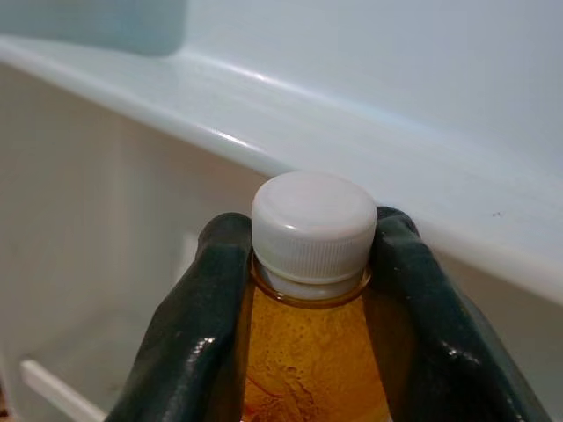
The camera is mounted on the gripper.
Next: depth of the spot at x=288, y=155 minus depth of the spot at x=303, y=283. (Unit: m) Reply in plain English.
Measured from the camera, the spot at x=288, y=155 sits behind the spot at x=303, y=283 by 0.027 m.
Next: depth of the spot at x=263, y=90 minus depth of the spot at x=307, y=383. (Unit: m) Reply in plain English.
Measured from the camera, the spot at x=263, y=90 sits behind the spot at x=307, y=383 by 0.063 m.
Next: depth of the spot at x=347, y=117 minus depth of the spot at x=325, y=301. (Unit: m) Reply in plain English.
Measured from the camera, the spot at x=347, y=117 sits behind the spot at x=325, y=301 by 0.065 m.
how far is the spot at x=307, y=383 from the spot at x=303, y=283 in real life
(Unit: m) Reply in plain English.
The spot at x=303, y=283 and the spot at x=307, y=383 sit about 0.034 m from each other.
dist the spot at x=325, y=301 to the spot at x=288, y=155 (m)? Reply in plain English.
The vector from the spot at x=325, y=301 to the spot at x=288, y=155 has a length of 0.043 m.
Can you measure the spot at x=347, y=117 to the spot at x=301, y=283 (m)? Reply in plain English.
The spot at x=301, y=283 lies at a distance from the spot at x=347, y=117 of about 0.088 m.
Where along the depth axis is the spot at x=301, y=283, counting from the camera (m)? Reply in plain English.
The spot at x=301, y=283 is at a depth of 0.073 m.
